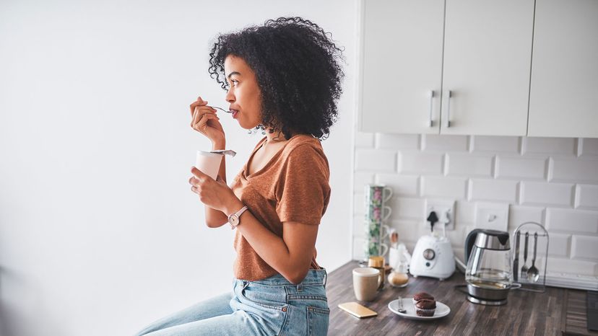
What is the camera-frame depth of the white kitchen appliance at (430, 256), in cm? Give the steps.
Edges: (409, 265), (456, 265)
Actual size across the line of sight ≈ 19.3 cm
Size in pixels = 456 - 409 = 47 px
Focal length ≈ 530 px
Depth = focal length · actual size / size in pixels = 530 · 19.3 / 47 = 217.6 cm
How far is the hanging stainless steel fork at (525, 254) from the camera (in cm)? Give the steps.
Edges: (528, 232), (523, 277)
Actual size across the line of sight ≈ 18.4 cm
Size in pixels = √((528 - 523)² + (277 - 232)²) = 45 px
Depth = focal length · actual size / size in pixels = 530 · 18.4 / 45 = 216.7 cm
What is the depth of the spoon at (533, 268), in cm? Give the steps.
Edges: (534, 233), (534, 282)
Actual size across the line of sight ≈ 19.9 cm
Size in pixels = 282 - 233 = 49 px
Depth = focal length · actual size / size in pixels = 530 · 19.9 / 49 = 215.2 cm
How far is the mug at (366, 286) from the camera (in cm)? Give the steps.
Edges: (366, 267), (366, 301)
Actual size across the line of sight ≈ 12.6 cm
Size in pixels = 301 - 267 = 34 px
Depth = focal length · actual size / size in pixels = 530 · 12.6 / 34 = 196.4 cm
